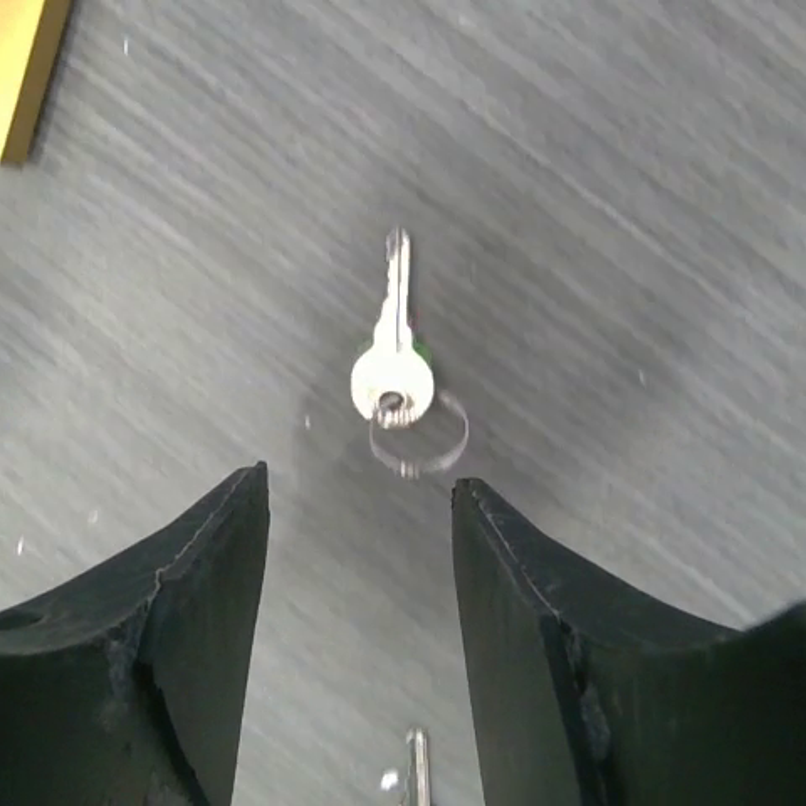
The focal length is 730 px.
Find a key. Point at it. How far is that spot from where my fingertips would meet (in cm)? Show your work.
Where the fingertips would meet: pixel (351, 487), depth: about 14.9 cm
Key: pixel (395, 385), depth: about 16.8 cm
Forward = object depth - fingertip depth = 16.8 - 14.9 = 1.9 cm
Right of the fingertips: about 1.0 cm
Down from the fingertips: about -2.1 cm
Straight-line distance = sqrt(forward^2 + right^2 + down^2) = sqrt(1.9^2 + 1.0^2 + (-2.1)^2) = 3.0 cm
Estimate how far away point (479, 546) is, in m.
0.107
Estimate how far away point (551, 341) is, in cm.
16.5
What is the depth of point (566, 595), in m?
0.083
